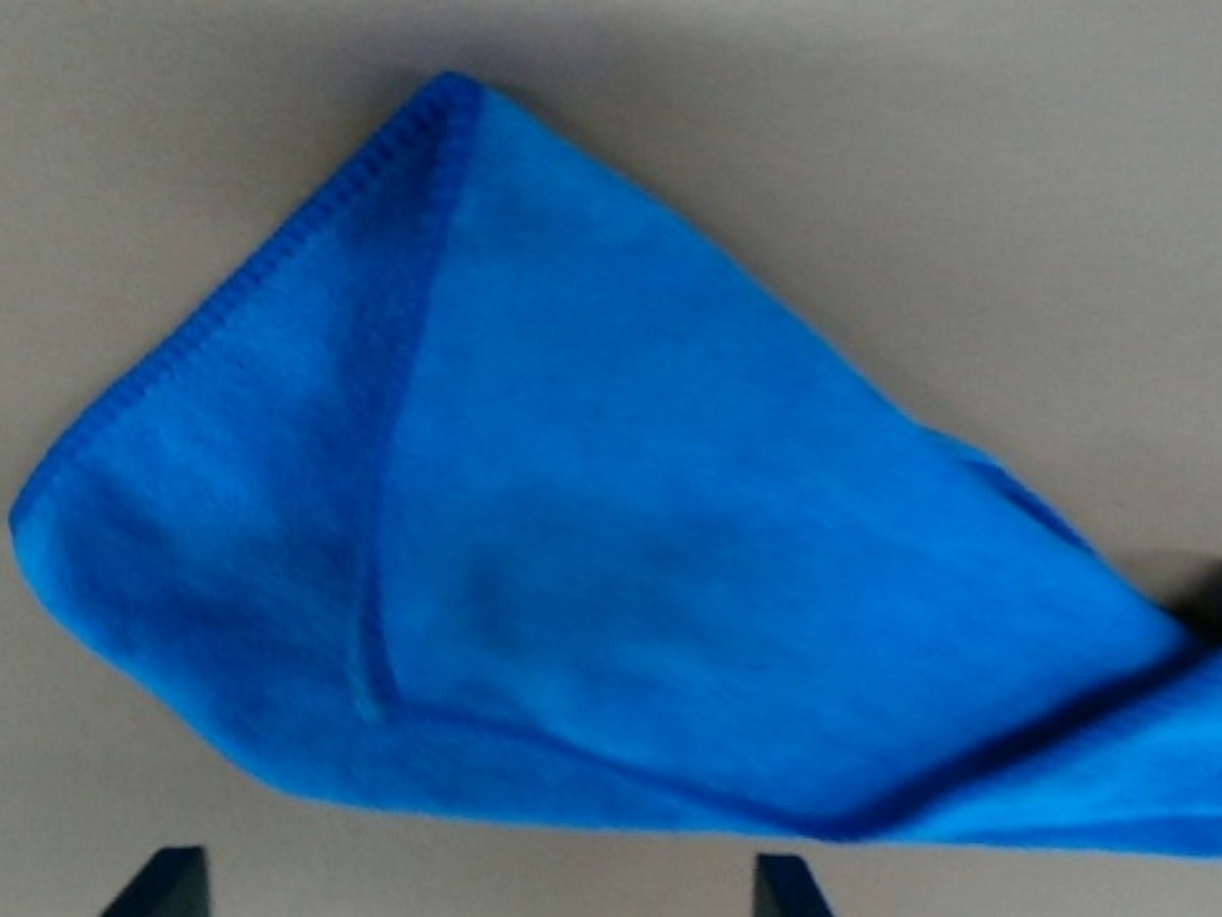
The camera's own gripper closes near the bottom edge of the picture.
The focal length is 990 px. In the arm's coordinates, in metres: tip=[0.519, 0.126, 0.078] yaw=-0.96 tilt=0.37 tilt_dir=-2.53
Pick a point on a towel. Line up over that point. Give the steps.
Towel: pixel (494, 516)
Spot straight below the gripper: (504, 633)
Offset right in the picture ≈ -0.002 m
Offset up in the picture ≈ 0.029 m
Picture right, in the arm's axes = (cos(yaw), sin(yaw)) = (cos(-0.96), sin(-0.96)) = (0.574, -0.819)
Picture up, in the arm's axes = (-sin(yaw), cos(yaw)) = (0.819, 0.574)
Move = offset right * picture right + offset up * picture up = -0.002 * (0.574, -0.819) + 0.029 * (0.819, 0.574) = (0.023, 0.018) m
Target = tip + move = (0.519, 0.126) + (0.023, 0.018) = (0.542, 0.144) m
Length of the move = sqrt(0.023^2 + 0.018^2) = 0.029 m
Lined up before the move (within 0.02 m)? 0.029 >= 0.02, so no
